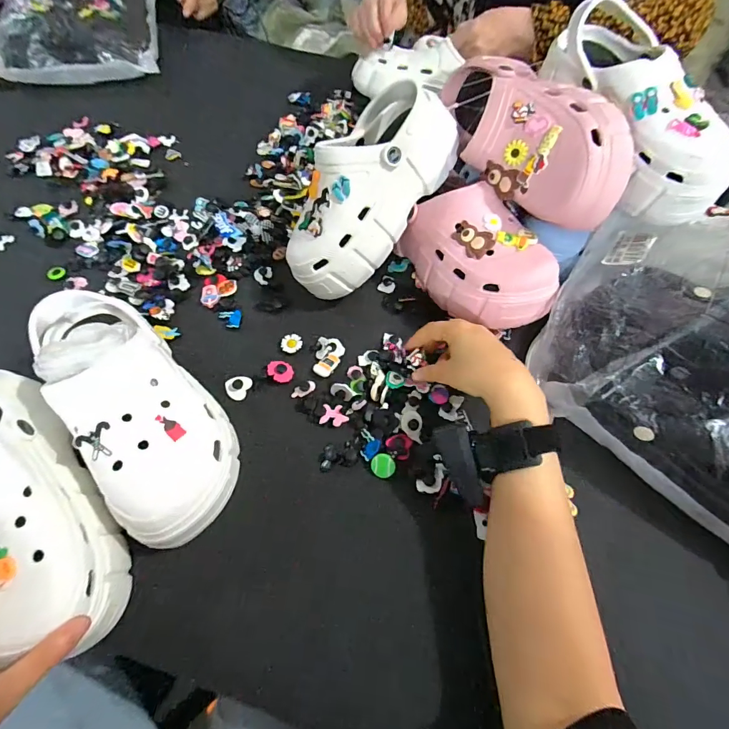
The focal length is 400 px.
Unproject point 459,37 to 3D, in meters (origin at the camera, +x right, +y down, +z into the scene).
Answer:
(0.146, -0.505, 0.606)

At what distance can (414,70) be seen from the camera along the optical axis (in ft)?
2.060

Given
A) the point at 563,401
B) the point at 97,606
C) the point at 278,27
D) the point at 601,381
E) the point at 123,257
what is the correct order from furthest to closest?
the point at 278,27
the point at 123,257
the point at 563,401
the point at 601,381
the point at 97,606

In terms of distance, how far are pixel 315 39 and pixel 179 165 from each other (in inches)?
33.15

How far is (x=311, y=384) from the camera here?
0.436 m

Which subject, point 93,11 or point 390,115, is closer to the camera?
point 390,115

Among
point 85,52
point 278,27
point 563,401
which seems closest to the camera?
point 563,401

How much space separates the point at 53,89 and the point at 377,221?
0.683 m

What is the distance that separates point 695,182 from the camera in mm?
376

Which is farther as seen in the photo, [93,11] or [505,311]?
[93,11]

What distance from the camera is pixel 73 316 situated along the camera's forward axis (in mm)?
402

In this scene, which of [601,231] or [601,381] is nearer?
[601,381]

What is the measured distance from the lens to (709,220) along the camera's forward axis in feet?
1.455

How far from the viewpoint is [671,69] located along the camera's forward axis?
0.378 meters

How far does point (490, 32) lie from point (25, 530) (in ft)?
2.645

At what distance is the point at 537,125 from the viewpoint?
1.271 feet

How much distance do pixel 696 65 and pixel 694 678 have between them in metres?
2.364

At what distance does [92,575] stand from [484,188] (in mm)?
500

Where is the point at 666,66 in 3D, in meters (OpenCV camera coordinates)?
(0.295, -0.290, 0.377)

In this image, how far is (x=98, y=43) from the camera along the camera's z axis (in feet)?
2.310

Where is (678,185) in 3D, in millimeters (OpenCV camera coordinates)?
(309, -177, 381)

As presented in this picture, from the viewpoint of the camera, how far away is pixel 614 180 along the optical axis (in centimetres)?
37.6

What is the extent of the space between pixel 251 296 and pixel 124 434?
0.234 m
